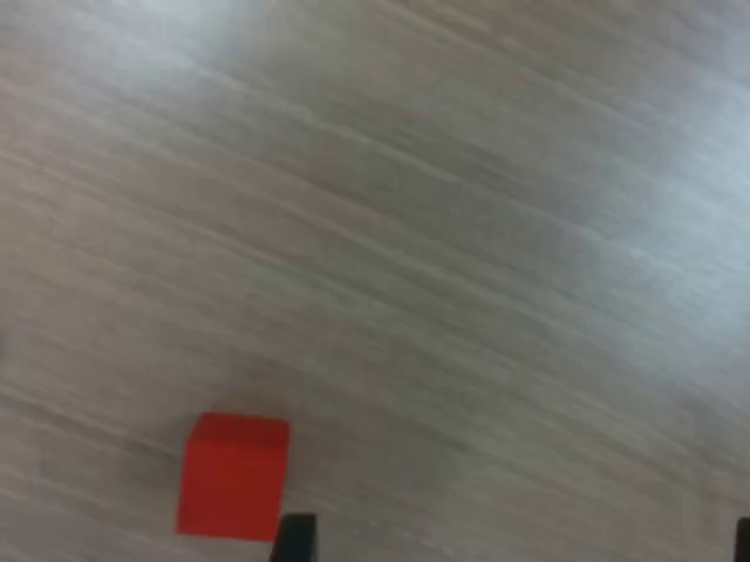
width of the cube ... 0.025 meters
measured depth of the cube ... 0.181 meters
